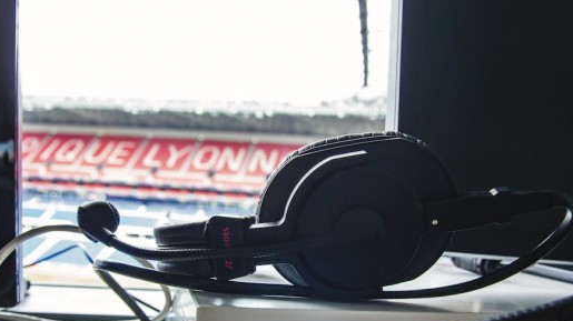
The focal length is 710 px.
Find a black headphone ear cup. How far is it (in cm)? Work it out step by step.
Position in the image: (357, 207)
Opposite edges: (259, 222), (453, 187)
Apparent size = sqrt((453 - 259)^2 + (222 - 187)^2) = 197 px
Actual size ≈ 9.6 cm
Depth = focal length * actual size / apparent size = 710 * 9.6 / 197 = 34.6 cm
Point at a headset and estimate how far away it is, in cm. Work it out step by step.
Position in the image: (336, 224)
Opposite edges: (91, 238), (572, 202)
Apparent size = sqrt((572 - 91)^2 + (238 - 202)^2) = 482 px
Actual size ≈ 23.7 cm
Depth = focal length * actual size / apparent size = 710 * 23.7 / 482 = 34.9 cm
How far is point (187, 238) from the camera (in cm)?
37.5
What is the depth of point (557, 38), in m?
0.50
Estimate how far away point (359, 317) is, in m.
0.33
